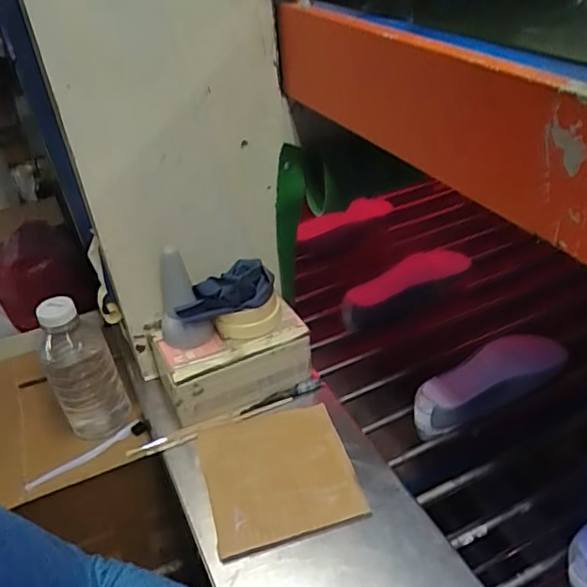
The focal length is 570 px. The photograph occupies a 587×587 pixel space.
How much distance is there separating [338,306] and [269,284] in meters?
0.30

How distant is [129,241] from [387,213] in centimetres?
57.2

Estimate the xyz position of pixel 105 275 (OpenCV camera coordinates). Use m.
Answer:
(-0.249, -0.024, 0.760)

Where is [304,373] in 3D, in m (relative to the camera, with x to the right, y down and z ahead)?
(0.015, 0.112, 0.795)

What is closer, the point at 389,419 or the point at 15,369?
the point at 389,419

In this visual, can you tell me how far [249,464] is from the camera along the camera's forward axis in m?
0.70

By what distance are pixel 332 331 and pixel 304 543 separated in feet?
1.41

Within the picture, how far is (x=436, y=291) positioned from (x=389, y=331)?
0.393 ft

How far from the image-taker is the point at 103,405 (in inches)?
34.05

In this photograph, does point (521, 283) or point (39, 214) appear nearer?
point (521, 283)

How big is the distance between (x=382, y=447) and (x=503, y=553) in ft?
0.89

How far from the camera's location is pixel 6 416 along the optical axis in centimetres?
101.3

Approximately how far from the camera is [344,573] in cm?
58.6

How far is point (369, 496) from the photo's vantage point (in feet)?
2.17

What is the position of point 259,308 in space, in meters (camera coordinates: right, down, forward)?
(-0.045, 0.019, 0.755)

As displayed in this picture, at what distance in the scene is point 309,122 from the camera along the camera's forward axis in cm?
73.4

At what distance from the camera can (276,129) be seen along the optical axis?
0.75 meters

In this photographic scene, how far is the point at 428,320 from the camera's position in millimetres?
1048

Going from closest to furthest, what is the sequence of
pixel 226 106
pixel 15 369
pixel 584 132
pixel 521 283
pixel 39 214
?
1. pixel 584 132
2. pixel 226 106
3. pixel 15 369
4. pixel 521 283
5. pixel 39 214

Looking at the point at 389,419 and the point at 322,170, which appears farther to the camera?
the point at 389,419

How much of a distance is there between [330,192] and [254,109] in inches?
5.58

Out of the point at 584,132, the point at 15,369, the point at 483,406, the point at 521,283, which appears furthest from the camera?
the point at 521,283

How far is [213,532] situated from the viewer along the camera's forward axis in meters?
0.64
